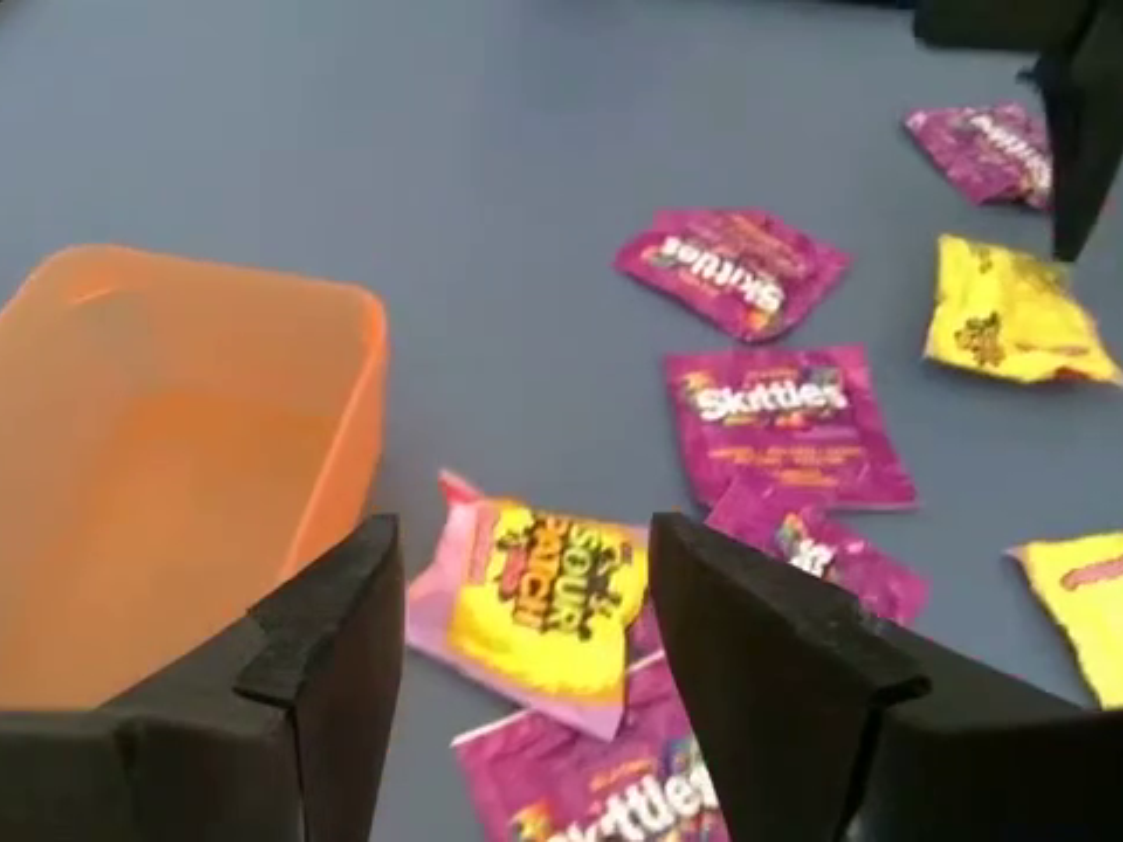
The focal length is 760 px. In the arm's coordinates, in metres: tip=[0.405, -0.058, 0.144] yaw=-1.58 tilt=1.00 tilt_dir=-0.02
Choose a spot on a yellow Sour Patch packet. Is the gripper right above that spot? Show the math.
Yellow Sour Patch packet: at (1114, 581)
Where the gripper would land: (479, 785)
Offset right in the image ≈ 0.208 m
Offset up in the image ≈ 0.058 m
Image right, in the arm's axes = (cos(yaw), sin(yaw)) = (cos(-1.58), sin(-1.58)) = (-0.009, -1.000)
Image up, in the arm's axes = (-sin(yaw), cos(yaw)) = (1.000, -0.009)
Move = offset right × image right + offset up × image up = 0.208 × (-0.009, -1.000) + 0.058 × (1.000, -0.009) = (0.056, -0.209) m
Target = tip + move = (0.405, -0.058) + (0.056, -0.209) = (0.461, -0.267) m
Distance to move = √(0.056² + (-0.209)²) = 0.216 m
Lined up (within 0.02 m)? 0.216 ≥ 0.02, so no
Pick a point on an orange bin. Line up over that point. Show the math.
Orange bin: at (132, 466)
Where the gripper would land: (479, 785)
Offset right in the image ≈ -0.130 m
Offset up in the image ≈ 0.111 m
Image right, in the arm's axes = (cos(yaw), sin(yaw)) = (cos(-1.58), sin(-1.58)) = (-0.009, -1.000)
Image up, in the arm's axes = (-sin(yaw), cos(yaw)) = (1.000, -0.009)
Move = offset right × image right + offset up × image up = -0.130 × (-0.009, -1.000) + 0.111 × (1.000, -0.009) = (0.112, 0.129) m
Target = tip + move = (0.405, -0.058) + (0.112, 0.129) = (0.517, 0.071) m
Distance to move = √(0.112² + 0.129²) = 0.171 m
Lined up already (within 0.02 m)? 0.171 ≥ 0.02, so no
